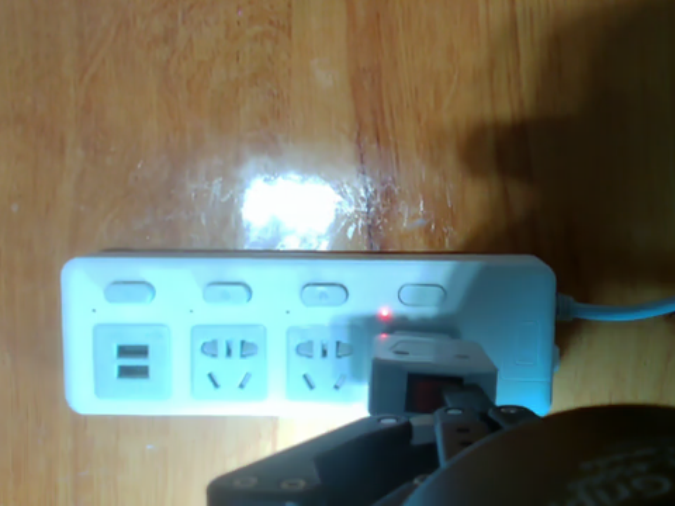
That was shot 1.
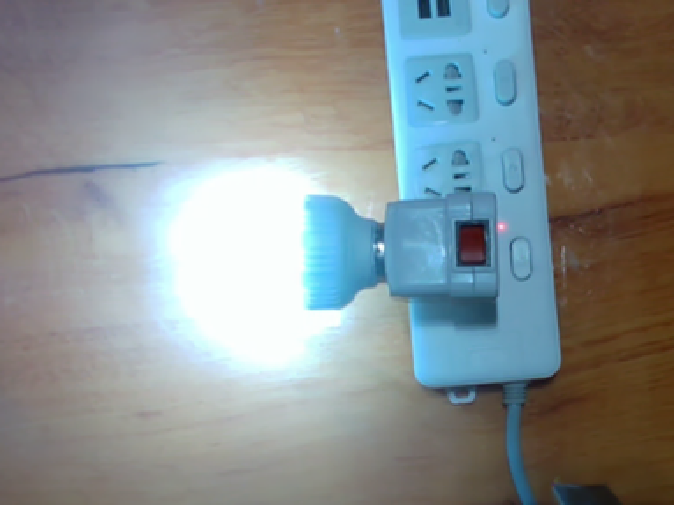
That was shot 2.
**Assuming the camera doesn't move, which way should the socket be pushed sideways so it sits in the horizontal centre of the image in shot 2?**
Left

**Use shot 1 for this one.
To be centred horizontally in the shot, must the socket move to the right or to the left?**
Right

